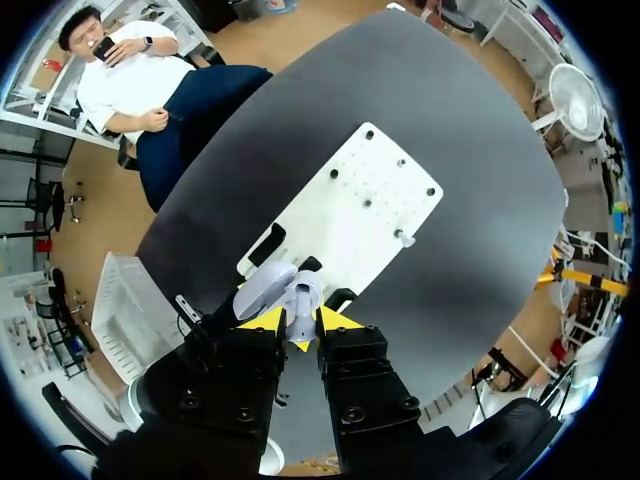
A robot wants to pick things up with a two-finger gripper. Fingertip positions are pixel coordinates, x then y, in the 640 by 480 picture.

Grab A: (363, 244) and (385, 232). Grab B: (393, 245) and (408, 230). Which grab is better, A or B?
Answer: B

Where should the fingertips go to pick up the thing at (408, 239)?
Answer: [[390, 245], [411, 229]]

